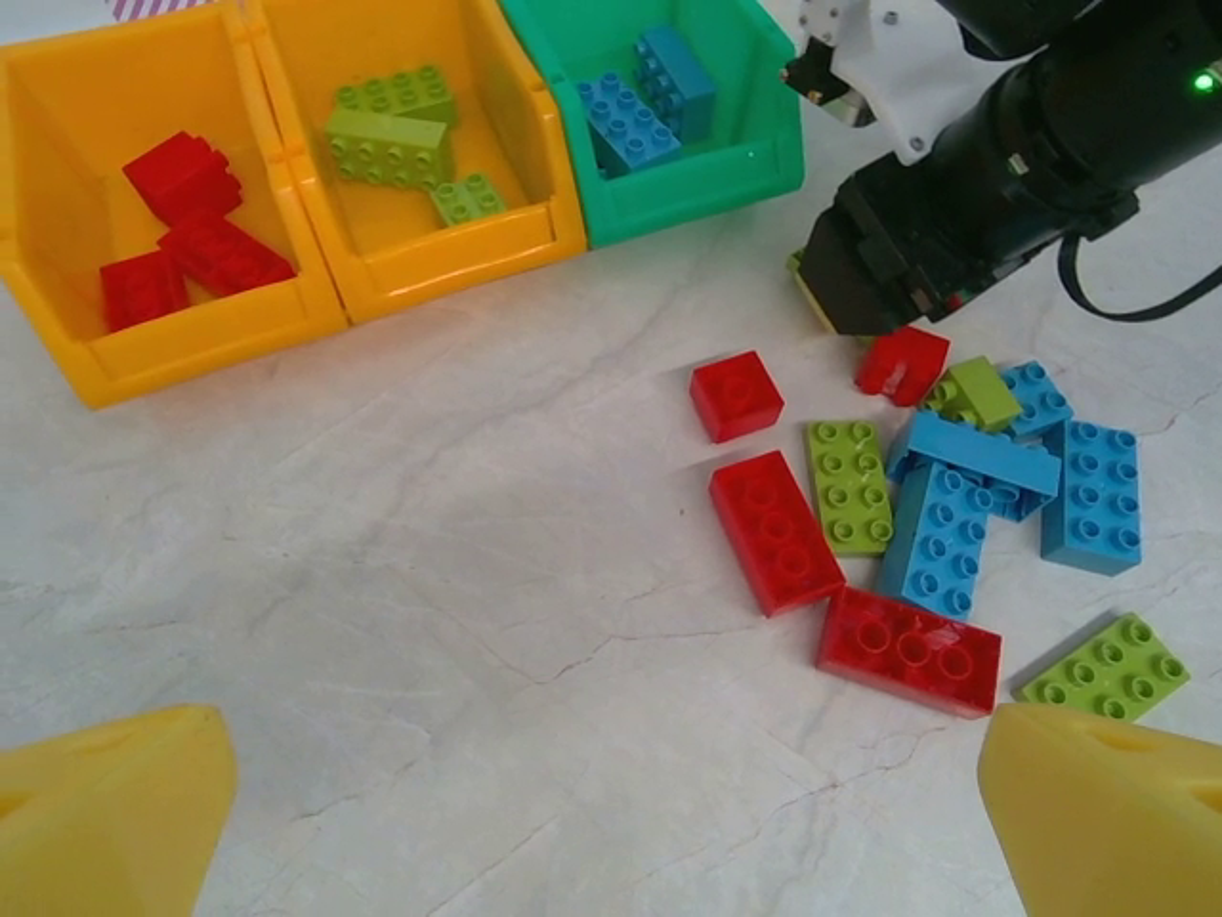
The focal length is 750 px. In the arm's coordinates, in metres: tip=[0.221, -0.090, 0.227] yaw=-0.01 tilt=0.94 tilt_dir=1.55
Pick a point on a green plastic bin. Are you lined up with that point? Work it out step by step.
Green plastic bin: pixel (749, 163)
Spot straight below the gripper: (595, 817)
Gap right in the image ≈ 0.078 m
Gap up in the image ≈ 0.296 m
Image right, in the arm's axes = (cos(yaw), sin(yaw)) = (cos(-0.01), sin(-0.01)) = (1.000, -0.010)
Image up, in the arm's axes = (-sin(yaw), cos(yaw)) = (0.010, 1.000)
Move = gap right × image right + gap up × image up = 0.078 × (1.000, -0.010) + 0.296 × (0.010, 1.000) = (0.081, 0.295) m
New position = tip + move = (0.221, -0.090) + (0.081, 0.295) = (0.302, 0.205) m
Length of the move = √(0.081² + 0.295²) = 0.306 m
Lined up (within 0.02 m)? 0.306 ≥ 0.02, so no
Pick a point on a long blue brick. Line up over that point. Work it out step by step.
Long blue brick: pixel (1093, 524)
Spot straight below the gripper: (595, 817)
Gap right in the image ≈ 0.210 m
Gap up in the image ≈ 0.109 m
Image right, in the arm's axes = (cos(yaw), sin(yaw)) = (cos(-0.01), sin(-0.01)) = (1.000, -0.010)
Image up, in the arm's axes = (-sin(yaw), cos(yaw)) = (0.010, 1.000)
Move = gap right × image right + gap up × image up = 0.210 × (1.000, -0.010) + 0.109 × (0.010, 1.000) = (0.211, 0.107) m
New position = tip + move = (0.221, -0.090) + (0.211, 0.107) = (0.432, 0.017) m
Length of the move = √(0.211² + 0.107²) = 0.237 m
Lined up before the move (within 0.02 m)? 0.237 ≥ 0.02, so no
